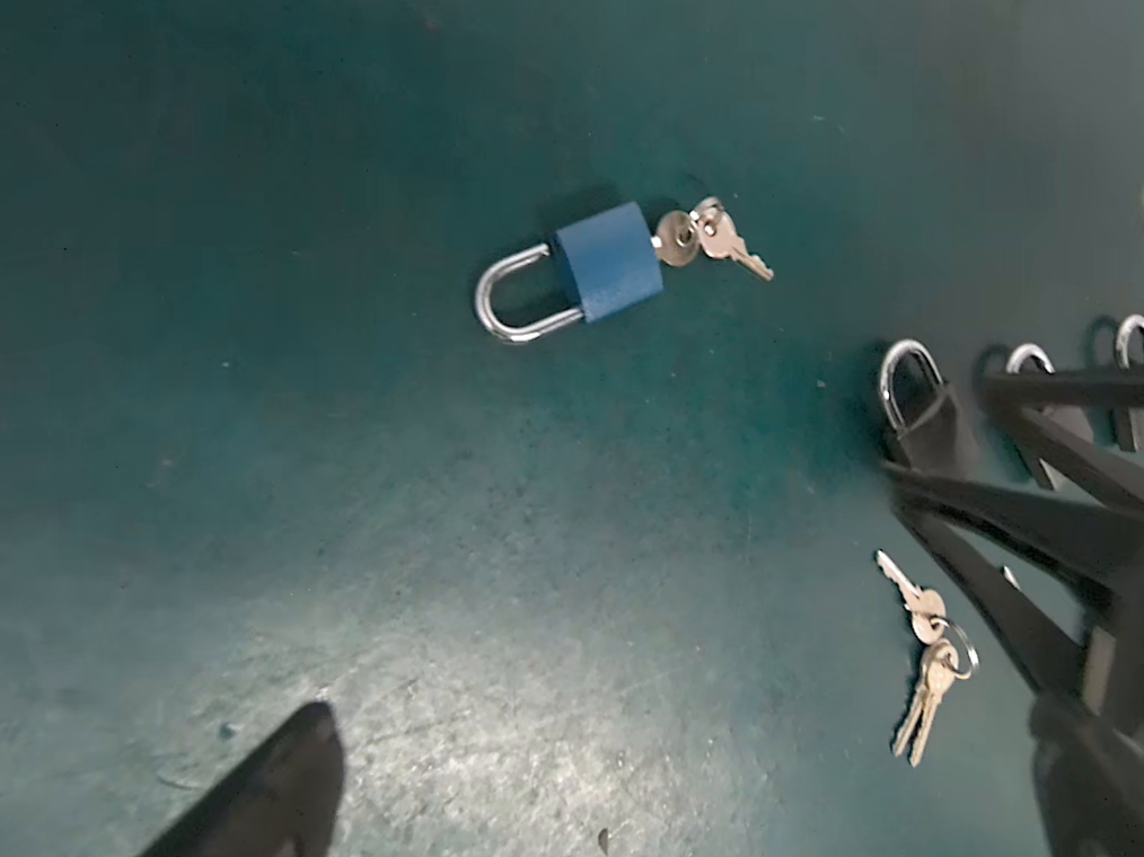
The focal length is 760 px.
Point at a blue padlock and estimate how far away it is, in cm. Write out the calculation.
Pixel: (610, 254)
Edges: (477, 316), (654, 242)
Size in the image = sqrt((654 - 477)**2 + (316 - 242)**2) = 192 px
Real size ~ 4.9 cm
Distance = focal length * real size / size in the image = 760 * 4.9 / 192 = 19.4 cm
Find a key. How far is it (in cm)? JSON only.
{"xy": [723, 245], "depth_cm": 22.6}
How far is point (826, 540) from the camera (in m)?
0.246
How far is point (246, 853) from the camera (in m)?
0.076
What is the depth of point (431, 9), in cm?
18.9
